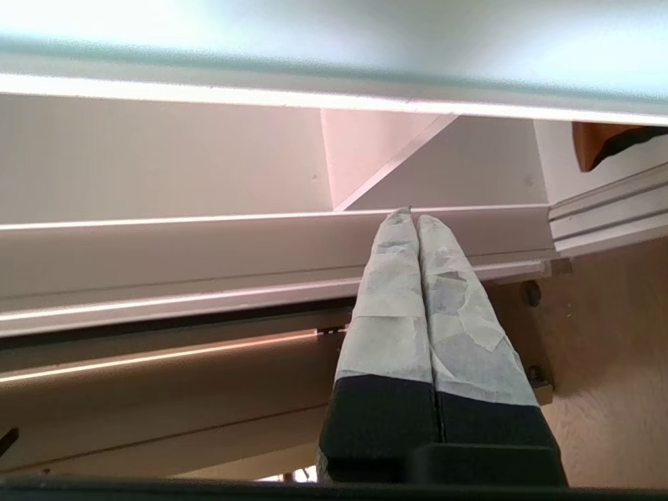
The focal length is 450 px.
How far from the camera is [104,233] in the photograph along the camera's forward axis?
25.35 inches

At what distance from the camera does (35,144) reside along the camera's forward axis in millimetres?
622

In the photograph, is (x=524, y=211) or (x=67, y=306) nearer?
(x=67, y=306)

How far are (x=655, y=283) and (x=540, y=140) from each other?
34.2 cm

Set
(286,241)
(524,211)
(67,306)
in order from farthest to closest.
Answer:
(524,211) > (286,241) > (67,306)

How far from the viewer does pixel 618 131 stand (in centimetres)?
62.9

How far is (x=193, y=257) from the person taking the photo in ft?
2.208

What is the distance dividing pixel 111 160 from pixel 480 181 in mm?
605

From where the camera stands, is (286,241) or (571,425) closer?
(286,241)

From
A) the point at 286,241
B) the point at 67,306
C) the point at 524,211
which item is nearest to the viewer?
the point at 67,306

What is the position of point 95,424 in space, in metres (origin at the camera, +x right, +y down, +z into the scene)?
(-0.455, 0.335, 0.905)

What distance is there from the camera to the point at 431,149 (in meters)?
0.795

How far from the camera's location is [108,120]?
648 mm

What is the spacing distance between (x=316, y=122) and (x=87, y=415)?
739mm

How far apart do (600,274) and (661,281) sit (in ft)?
0.403

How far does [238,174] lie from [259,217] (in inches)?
2.81

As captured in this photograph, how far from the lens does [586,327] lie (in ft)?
2.891

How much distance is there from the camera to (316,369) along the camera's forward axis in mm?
1186

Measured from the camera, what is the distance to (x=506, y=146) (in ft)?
2.793

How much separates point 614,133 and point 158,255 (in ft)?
2.257

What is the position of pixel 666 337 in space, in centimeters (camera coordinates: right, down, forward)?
(57.8, 15.0, 72.3)

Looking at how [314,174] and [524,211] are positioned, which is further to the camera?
[524,211]

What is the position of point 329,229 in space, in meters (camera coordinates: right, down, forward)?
(-0.003, -0.034, 0.741)
